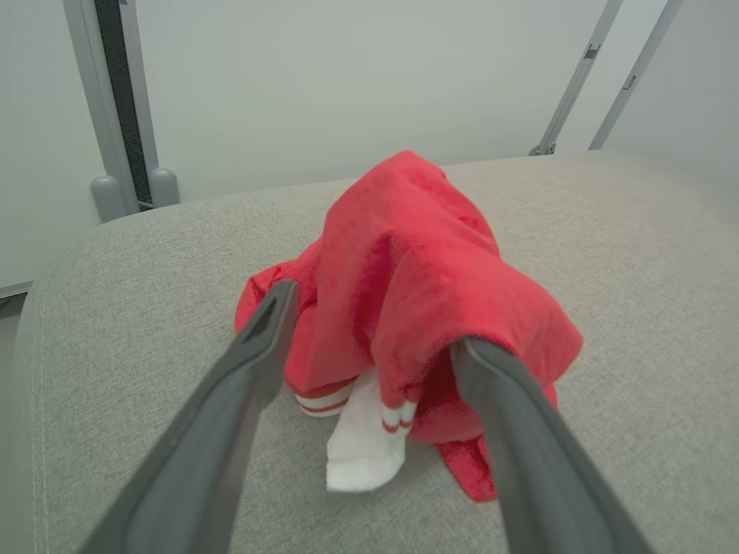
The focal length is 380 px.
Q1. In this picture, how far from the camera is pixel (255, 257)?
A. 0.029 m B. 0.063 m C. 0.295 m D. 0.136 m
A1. C

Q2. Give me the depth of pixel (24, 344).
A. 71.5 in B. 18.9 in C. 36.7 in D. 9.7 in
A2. D

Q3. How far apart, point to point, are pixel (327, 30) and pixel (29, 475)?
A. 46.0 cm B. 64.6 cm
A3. B

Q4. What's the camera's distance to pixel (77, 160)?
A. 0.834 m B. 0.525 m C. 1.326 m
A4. B

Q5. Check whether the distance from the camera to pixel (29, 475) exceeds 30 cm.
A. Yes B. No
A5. B

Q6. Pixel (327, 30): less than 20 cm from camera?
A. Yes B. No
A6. B

